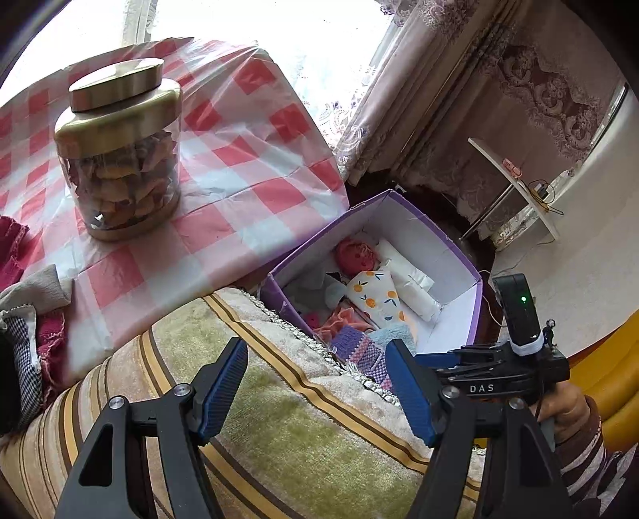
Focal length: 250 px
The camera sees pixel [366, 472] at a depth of 9 cm.
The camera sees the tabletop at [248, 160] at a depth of 33 cm.
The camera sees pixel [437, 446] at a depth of 5 cm.
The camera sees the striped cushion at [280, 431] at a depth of 10 cm.
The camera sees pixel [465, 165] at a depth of 142 cm.
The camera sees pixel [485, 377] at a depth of 15 cm.
